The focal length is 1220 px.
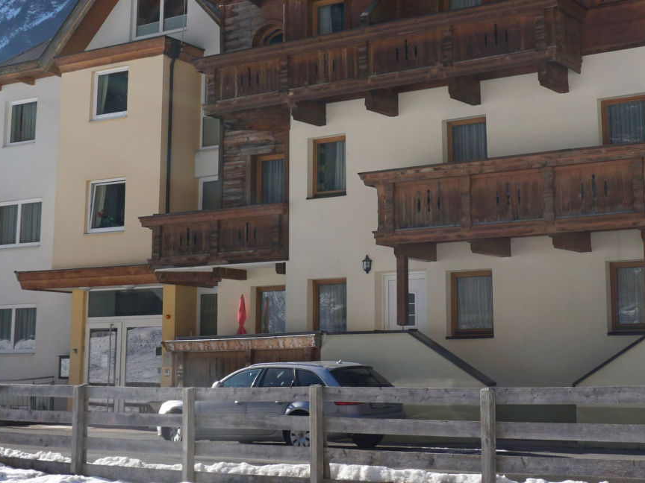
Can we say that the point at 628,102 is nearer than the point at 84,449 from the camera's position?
No

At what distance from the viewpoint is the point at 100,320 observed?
31591mm

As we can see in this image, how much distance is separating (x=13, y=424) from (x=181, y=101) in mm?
9575

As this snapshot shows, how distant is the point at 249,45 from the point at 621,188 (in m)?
11.4

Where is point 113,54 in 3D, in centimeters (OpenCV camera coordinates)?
(-533, -478, 3116)

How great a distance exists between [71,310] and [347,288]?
10.0 meters

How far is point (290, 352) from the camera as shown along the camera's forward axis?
25179 millimetres

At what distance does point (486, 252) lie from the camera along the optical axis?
2313 cm

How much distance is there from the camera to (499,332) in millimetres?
23254

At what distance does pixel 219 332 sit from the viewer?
28.7 meters

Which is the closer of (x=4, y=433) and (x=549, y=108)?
(x=4, y=433)

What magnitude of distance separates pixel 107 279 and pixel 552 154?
1314cm

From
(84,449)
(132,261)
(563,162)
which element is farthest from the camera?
(132,261)

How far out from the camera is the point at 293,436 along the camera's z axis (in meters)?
17.4

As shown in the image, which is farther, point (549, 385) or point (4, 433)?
point (549, 385)

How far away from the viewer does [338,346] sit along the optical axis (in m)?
24.1

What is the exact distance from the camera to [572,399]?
40.5 feet

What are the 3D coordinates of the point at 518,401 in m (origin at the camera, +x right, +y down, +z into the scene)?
(2.00, 1.62, 12.51)

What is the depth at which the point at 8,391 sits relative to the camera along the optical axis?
17.1 m

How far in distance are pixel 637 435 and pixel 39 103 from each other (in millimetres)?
25326

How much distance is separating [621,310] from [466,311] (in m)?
3.22

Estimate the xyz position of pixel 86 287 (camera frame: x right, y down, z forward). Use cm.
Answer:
(-588, 111, 3117)

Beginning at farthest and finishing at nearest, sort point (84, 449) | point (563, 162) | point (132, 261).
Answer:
point (132, 261) > point (563, 162) > point (84, 449)
